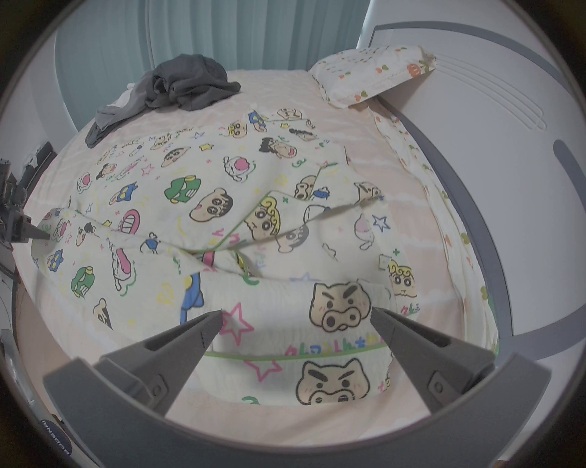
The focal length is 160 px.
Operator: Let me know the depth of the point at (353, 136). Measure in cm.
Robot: 28.9
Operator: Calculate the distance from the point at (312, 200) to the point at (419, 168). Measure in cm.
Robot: 30.0
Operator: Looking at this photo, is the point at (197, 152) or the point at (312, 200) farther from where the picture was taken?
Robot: point at (197, 152)
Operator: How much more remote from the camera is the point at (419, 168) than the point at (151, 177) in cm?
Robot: 9.8
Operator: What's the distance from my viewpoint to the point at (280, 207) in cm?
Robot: 16.6
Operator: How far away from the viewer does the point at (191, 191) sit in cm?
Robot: 17.5
